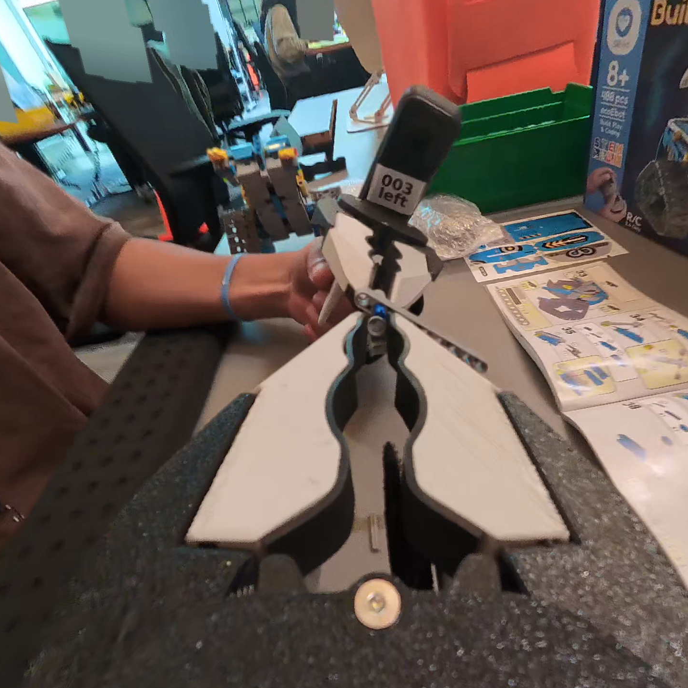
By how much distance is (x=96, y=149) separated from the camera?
14.702 feet

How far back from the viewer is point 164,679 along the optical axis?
46mm

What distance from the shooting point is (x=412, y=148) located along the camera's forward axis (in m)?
0.27

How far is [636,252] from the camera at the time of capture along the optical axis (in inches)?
15.60

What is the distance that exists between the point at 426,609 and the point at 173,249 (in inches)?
17.69

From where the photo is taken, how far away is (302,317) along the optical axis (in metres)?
0.32

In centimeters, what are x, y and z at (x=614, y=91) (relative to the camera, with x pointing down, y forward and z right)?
(-26.6, 38.8, 28.7)

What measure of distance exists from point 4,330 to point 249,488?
377 millimetres

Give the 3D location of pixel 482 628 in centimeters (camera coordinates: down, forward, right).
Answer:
(3.6, 4.6, 1.8)

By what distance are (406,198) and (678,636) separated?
0.963ft

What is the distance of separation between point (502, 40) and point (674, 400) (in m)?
0.61

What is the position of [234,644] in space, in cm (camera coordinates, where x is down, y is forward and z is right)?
(3.7, 4.8, -1.3)

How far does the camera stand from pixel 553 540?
0.06 m

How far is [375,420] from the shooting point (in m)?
0.31

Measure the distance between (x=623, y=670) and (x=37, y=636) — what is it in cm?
29.6

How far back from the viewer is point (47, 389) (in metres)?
0.36

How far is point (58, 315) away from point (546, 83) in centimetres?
77.3

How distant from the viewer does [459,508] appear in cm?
6.5
